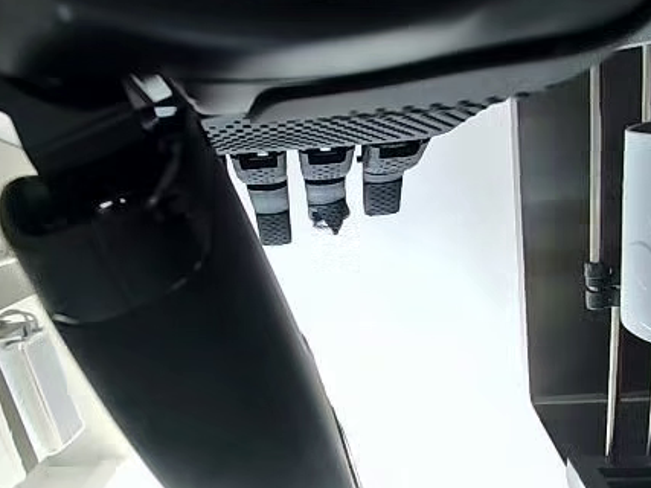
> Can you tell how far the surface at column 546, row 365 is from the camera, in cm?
Looks like 52.7 cm.
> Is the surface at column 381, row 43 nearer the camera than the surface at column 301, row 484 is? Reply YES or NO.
YES
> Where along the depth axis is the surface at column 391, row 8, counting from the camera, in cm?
Around 5.0 cm.
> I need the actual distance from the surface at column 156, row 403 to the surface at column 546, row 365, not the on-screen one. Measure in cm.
Straight line: 53.8 cm.
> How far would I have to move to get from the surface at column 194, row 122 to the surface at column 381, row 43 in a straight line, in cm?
They're about 2.5 cm apart.
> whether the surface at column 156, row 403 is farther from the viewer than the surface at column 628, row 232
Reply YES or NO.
NO
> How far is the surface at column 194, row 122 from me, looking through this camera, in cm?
Its depth is about 6.0 cm.
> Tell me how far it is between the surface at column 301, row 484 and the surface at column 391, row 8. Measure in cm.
Just about 7.5 cm.
